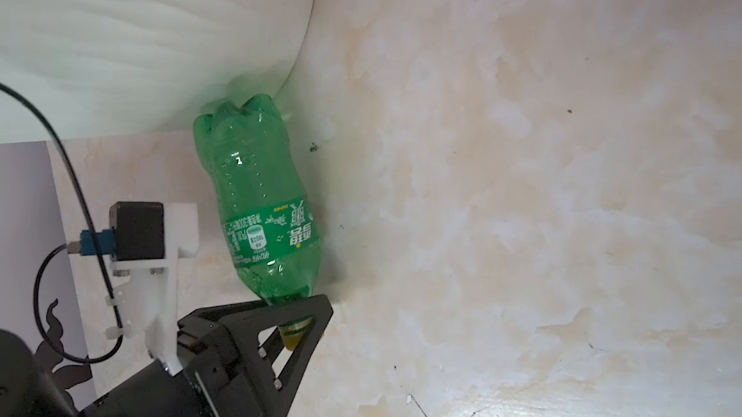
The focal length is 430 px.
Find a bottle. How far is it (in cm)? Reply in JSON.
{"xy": [272, 234], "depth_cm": 28.4}
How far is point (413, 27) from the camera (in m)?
0.260
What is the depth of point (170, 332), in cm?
24.3
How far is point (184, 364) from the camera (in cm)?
23.5
